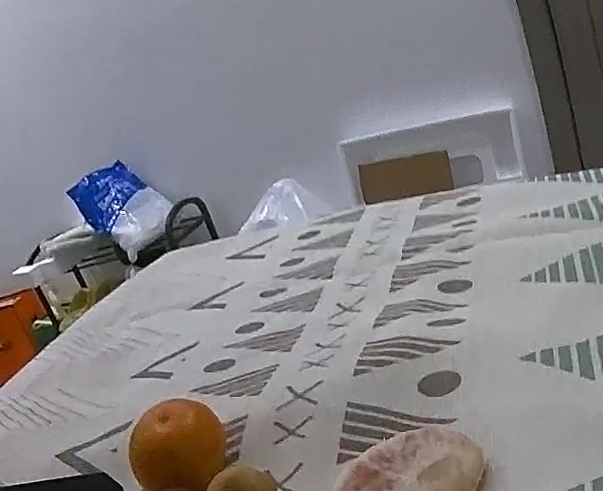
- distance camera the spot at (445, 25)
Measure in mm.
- Approximately 1566 mm.
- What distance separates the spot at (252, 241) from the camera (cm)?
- Approximately 56.1 cm.
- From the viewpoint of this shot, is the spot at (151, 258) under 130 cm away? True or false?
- False.
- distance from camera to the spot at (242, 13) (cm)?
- Approximately 172.2 cm.
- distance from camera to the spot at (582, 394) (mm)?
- Approximately 236 mm.
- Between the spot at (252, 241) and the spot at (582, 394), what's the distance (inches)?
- Approximately 14.2 in.
